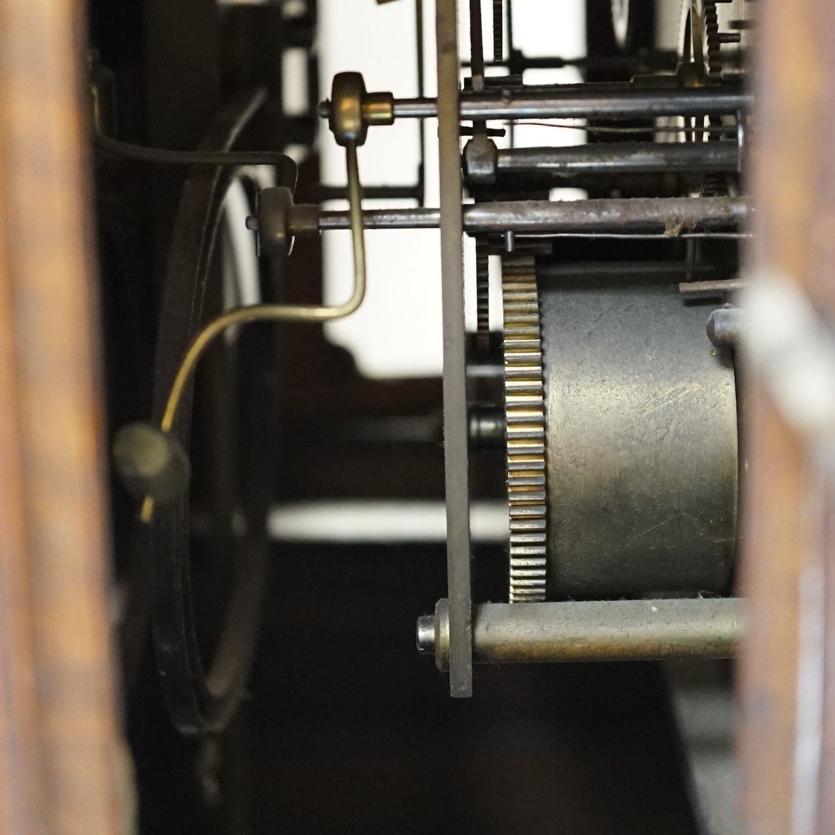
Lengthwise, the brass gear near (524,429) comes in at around 0.062 m.
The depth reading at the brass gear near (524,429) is 0.368 m.
